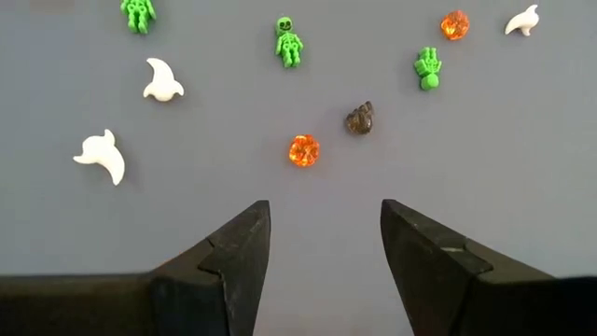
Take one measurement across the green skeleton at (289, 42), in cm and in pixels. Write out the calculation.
True span ≈ 3.5 cm
Opposite edges: (288, 66), (290, 19)
Span in the image = √((290 − 288)² + (66 − 19)²) = 47 px
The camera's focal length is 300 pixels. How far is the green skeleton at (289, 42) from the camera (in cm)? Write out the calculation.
Distance from the camera = focal length × true span / span in the image = 300 × 3.5 / 47 = 22.3 cm
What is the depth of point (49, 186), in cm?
18.4
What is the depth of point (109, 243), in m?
0.191
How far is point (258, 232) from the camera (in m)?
0.083
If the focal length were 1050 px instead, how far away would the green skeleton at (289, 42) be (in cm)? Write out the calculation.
Distance from the camera = focal length × true span / span in the image = 1050 × 3.5 / 47 = 78.2 cm
